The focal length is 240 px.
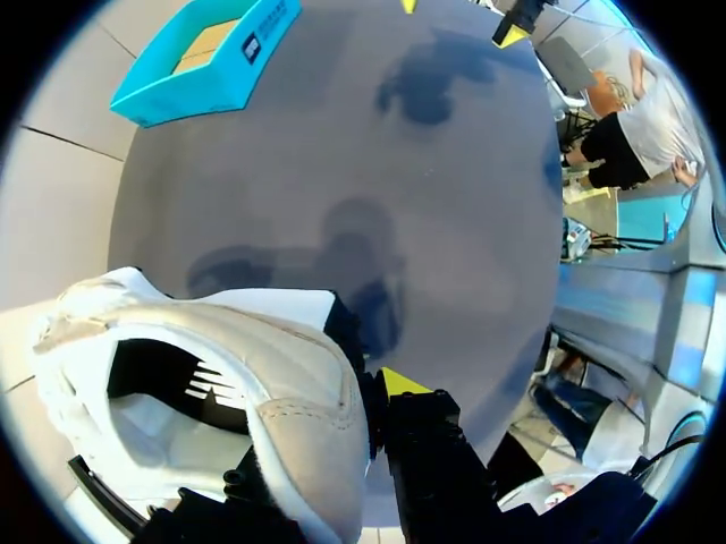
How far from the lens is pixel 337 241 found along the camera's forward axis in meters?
0.341

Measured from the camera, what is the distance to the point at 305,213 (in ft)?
1.098

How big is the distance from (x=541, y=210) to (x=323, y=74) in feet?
1.559

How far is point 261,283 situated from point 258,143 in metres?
0.229

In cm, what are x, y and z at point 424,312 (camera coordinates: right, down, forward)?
(9.7, 5.3, 35.6)

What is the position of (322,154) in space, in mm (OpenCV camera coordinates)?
(-58, -186, 327)

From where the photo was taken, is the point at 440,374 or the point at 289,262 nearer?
the point at 289,262

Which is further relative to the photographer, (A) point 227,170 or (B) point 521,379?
(B) point 521,379

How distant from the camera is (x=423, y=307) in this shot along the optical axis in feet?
1.166

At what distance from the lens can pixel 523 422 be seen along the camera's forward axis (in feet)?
4.180

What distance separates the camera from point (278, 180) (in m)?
0.328

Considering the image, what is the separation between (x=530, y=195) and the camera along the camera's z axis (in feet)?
1.137

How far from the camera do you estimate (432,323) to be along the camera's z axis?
0.359m

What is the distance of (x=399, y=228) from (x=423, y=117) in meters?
0.203

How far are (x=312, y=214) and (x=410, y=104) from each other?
0.831ft

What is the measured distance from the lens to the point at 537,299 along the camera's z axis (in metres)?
0.366

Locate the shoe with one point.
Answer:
[228,373]
